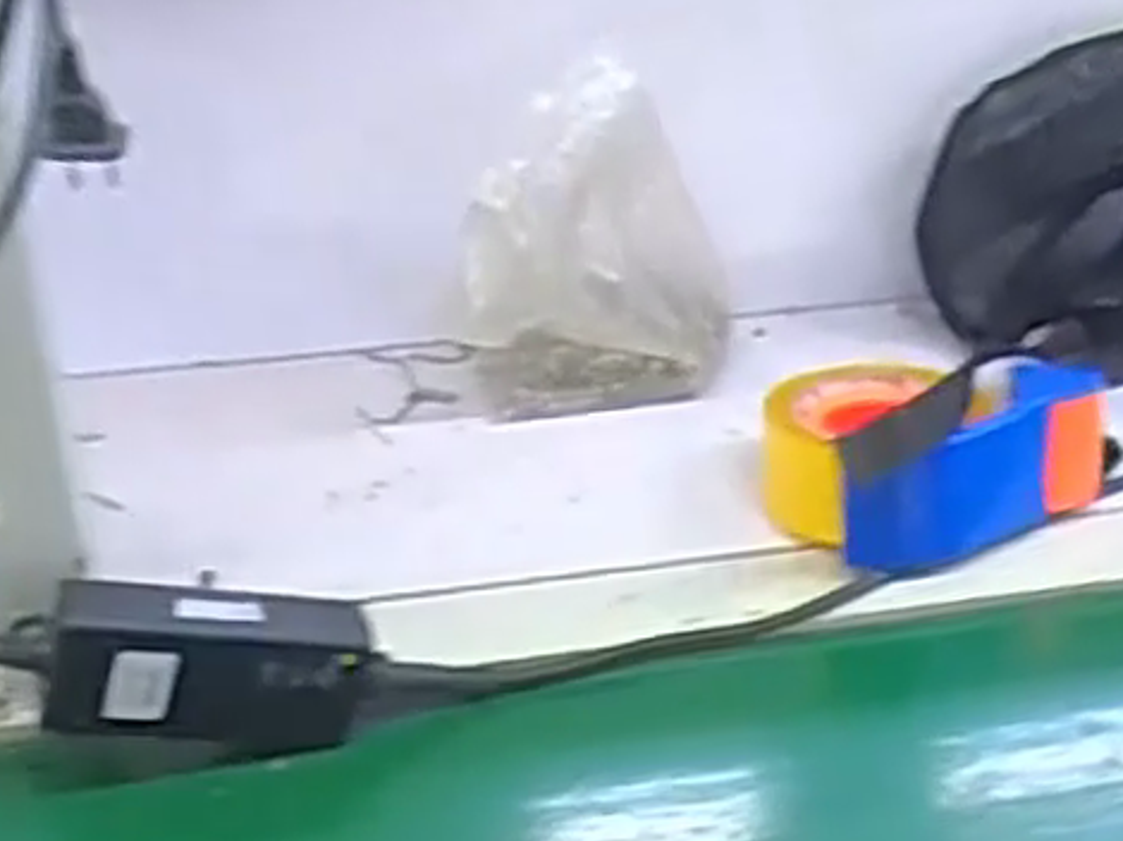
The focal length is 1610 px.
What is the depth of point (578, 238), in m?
0.776
